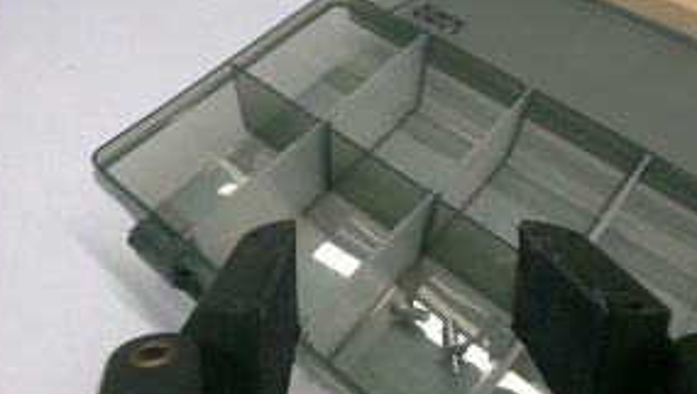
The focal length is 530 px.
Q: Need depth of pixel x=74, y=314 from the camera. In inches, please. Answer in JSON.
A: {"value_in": 7.6}
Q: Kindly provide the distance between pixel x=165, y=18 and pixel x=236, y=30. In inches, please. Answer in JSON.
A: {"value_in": 1.6}
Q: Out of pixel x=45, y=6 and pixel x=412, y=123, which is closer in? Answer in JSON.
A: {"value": "pixel x=412, y=123"}
